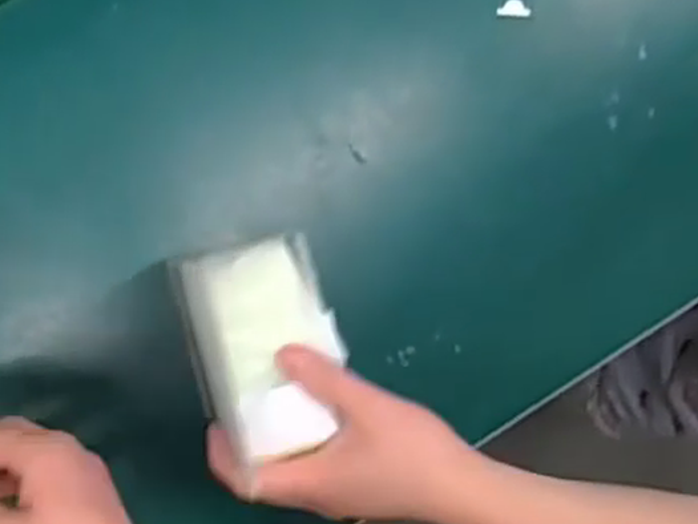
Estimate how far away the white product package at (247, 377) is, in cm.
52.6
